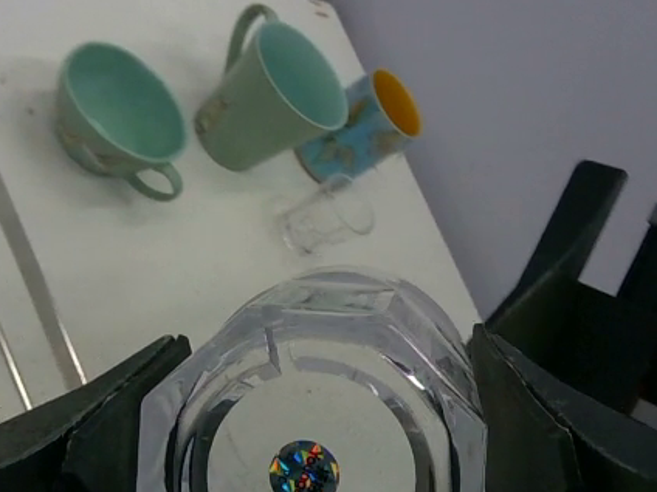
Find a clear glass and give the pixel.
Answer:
[318, 464]

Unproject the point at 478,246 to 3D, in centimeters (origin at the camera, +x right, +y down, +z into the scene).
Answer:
(22.0, 0.2, 87.8)

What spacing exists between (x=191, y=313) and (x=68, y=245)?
0.100 metres

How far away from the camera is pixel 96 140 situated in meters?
0.403

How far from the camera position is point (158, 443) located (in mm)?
123

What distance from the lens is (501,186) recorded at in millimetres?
850

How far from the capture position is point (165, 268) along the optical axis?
1.517 ft

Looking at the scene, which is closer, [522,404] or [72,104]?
[522,404]

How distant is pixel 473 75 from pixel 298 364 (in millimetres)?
791

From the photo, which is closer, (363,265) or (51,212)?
(51,212)

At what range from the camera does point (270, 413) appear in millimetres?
139

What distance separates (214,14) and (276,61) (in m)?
0.148

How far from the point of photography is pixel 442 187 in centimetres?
90.0

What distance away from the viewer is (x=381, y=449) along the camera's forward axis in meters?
0.137

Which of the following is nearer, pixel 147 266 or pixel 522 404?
pixel 522 404

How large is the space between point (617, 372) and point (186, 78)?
1.552ft

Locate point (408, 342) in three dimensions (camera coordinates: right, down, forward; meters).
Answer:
(0.019, 0.023, 0.143)

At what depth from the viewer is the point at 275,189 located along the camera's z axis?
60.4 centimetres
